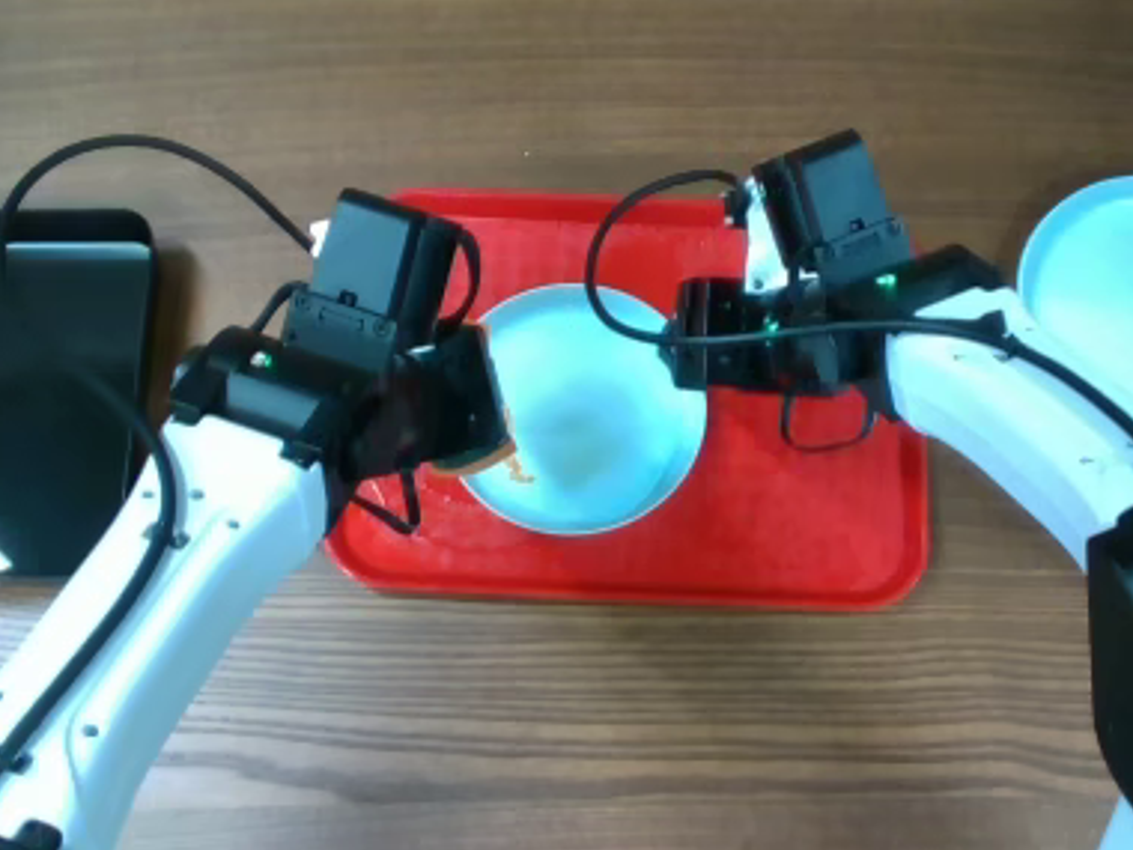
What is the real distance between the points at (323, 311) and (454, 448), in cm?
14.3
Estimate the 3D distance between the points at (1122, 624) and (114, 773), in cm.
34.4
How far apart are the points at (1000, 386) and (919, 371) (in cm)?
5.3
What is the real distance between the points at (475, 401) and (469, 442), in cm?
2.2
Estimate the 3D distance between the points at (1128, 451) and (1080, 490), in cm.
2.3
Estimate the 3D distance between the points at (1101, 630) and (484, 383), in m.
0.347
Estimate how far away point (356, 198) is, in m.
0.591
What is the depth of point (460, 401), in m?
0.718
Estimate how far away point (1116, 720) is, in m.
0.509
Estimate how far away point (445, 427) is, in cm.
71.3
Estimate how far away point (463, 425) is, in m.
0.718
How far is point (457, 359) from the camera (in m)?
0.716
